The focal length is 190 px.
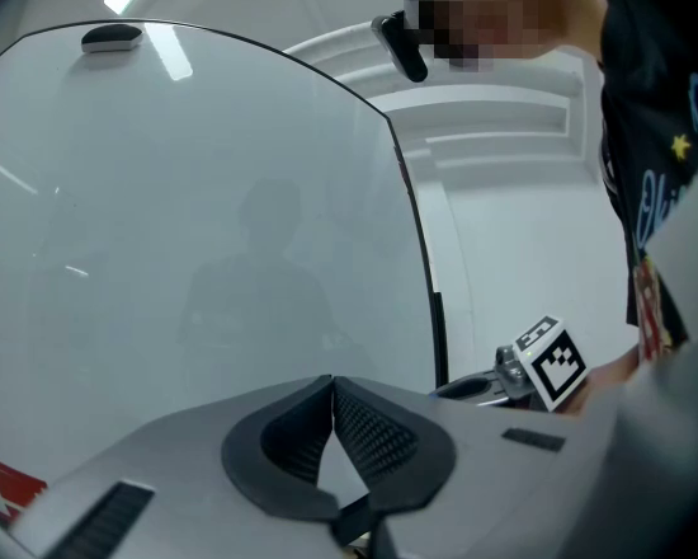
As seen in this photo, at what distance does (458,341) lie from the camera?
0.60m

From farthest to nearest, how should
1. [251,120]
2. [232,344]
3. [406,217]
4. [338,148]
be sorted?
[406,217], [338,148], [251,120], [232,344]

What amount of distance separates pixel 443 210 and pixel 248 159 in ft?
2.34

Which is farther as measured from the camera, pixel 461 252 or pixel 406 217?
pixel 461 252

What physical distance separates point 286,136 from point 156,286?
264mm

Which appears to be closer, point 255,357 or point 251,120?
point 255,357

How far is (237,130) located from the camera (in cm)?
19.1

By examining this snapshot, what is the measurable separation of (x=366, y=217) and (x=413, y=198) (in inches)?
8.47

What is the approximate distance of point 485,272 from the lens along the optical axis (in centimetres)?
65.5

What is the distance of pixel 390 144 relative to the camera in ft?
1.53

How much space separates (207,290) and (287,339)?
0.302ft

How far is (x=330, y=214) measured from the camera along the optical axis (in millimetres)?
261

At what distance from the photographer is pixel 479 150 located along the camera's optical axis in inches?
29.36

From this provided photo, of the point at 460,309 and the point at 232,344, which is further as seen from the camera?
the point at 460,309

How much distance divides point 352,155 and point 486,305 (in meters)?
0.67

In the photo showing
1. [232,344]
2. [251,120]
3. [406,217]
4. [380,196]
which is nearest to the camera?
[232,344]

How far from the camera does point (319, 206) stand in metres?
0.25

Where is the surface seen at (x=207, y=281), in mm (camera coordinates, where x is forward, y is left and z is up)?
(147, 128, -1)

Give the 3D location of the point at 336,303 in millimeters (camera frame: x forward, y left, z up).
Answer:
(236, 15, -29)

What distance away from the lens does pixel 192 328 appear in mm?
131

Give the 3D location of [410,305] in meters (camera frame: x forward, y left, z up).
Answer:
(0.339, -0.112, -0.047)

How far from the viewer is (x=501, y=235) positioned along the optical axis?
2.163 ft

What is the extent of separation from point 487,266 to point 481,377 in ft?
1.99
